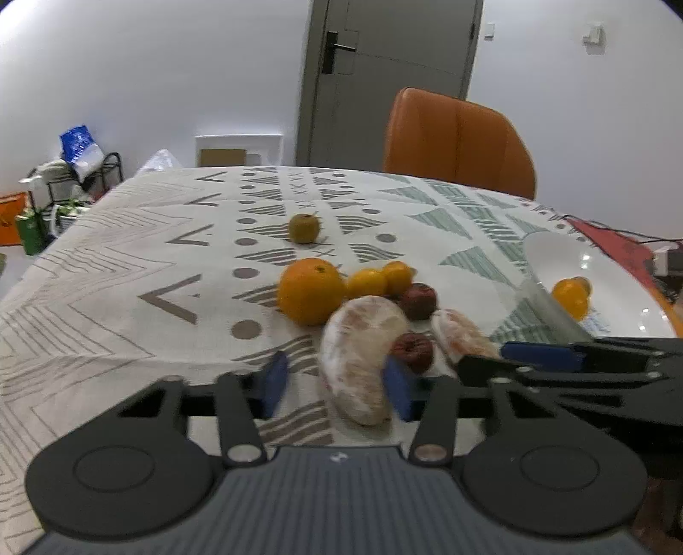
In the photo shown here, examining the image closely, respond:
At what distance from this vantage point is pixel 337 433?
137 mm

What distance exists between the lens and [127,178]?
1.40m

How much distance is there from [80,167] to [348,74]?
142.6 centimetres

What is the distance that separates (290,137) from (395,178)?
4.007 feet

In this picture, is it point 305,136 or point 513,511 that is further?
point 305,136

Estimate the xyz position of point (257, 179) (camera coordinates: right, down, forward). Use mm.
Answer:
(-104, -136, 385)

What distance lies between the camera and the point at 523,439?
0.188 ft

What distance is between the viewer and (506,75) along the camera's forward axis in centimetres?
108.4

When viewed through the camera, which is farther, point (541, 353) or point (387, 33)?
point (387, 33)

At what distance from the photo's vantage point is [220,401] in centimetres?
8.1

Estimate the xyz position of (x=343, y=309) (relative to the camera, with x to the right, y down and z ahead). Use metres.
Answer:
(0.003, 0.014, 0.177)

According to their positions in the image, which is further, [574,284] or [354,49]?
[354,49]

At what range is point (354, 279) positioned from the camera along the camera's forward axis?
209 millimetres

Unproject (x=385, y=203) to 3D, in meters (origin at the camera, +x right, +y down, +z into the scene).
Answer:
(0.054, -0.092, 0.351)

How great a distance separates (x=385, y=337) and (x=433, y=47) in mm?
1727

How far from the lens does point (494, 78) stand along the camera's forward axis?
45.85 inches

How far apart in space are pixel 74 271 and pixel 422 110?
2.349ft

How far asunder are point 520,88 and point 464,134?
2.421ft

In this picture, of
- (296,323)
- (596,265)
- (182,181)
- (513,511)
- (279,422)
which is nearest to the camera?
(513,511)

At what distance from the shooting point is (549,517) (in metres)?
0.03

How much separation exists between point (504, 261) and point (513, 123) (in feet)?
4.05

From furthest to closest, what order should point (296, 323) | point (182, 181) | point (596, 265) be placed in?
1. point (182, 181)
2. point (596, 265)
3. point (296, 323)

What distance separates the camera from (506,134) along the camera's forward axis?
0.70 meters
